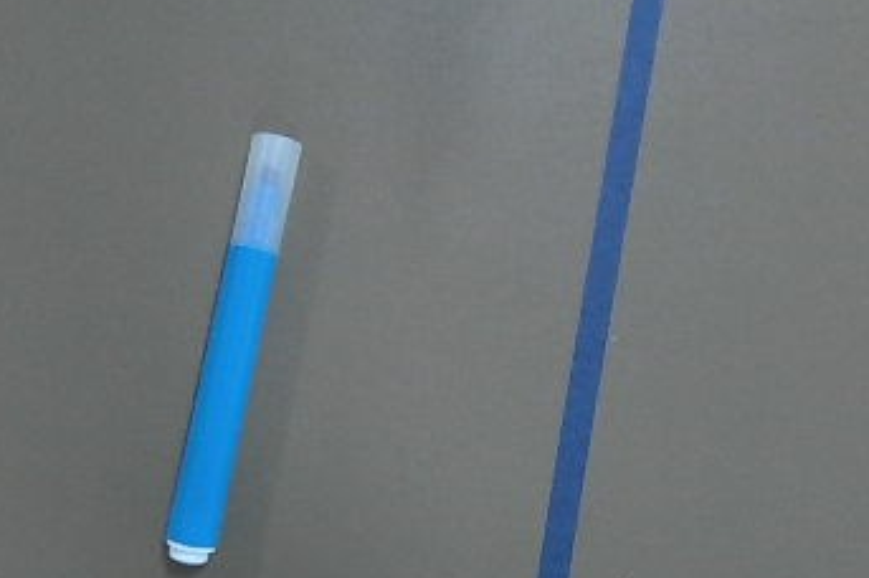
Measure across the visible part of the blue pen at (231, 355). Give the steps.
Real span ≈ 13.3 cm
Edge pixels: (186, 564), (279, 136)
Apparent span = √((279 - 186)² + (564 - 136)²) = 438 px
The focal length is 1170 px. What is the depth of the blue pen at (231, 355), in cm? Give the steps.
Distance = focal length × real span / apparent span = 1170 × 13.3 / 438 = 35.5 cm
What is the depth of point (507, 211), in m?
0.371
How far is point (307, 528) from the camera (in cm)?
36.8
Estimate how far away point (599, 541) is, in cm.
37.3
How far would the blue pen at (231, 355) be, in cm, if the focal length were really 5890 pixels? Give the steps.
Distance = focal length × real span / apparent span = 5890 × 13.3 / 438 = 178.9 cm
